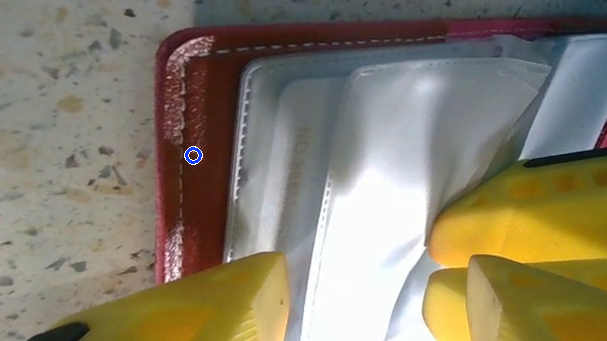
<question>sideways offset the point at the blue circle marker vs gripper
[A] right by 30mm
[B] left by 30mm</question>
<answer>B</answer>
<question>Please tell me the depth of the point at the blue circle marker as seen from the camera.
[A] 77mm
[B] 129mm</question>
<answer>A</answer>
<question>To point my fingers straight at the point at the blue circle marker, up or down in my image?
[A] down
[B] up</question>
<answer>B</answer>
